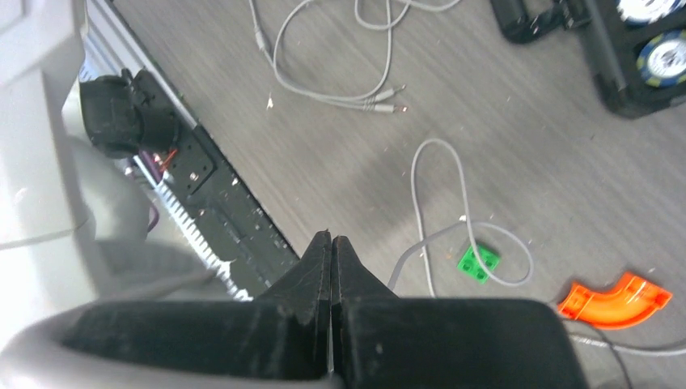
The camera depth at the spot at pixel (607, 196) is 33.2 cm.
Along the camera's viewing axis, the spot at pixel (614, 156) is 32.8 cm out.
Going straight from the spot at pixel (607, 196) to the spot at pixel (340, 61) covers 31.5 cm.
A straight line from the spot at pixel (630, 44) to the spot at pixel (464, 35) would be 14.3 cm long.
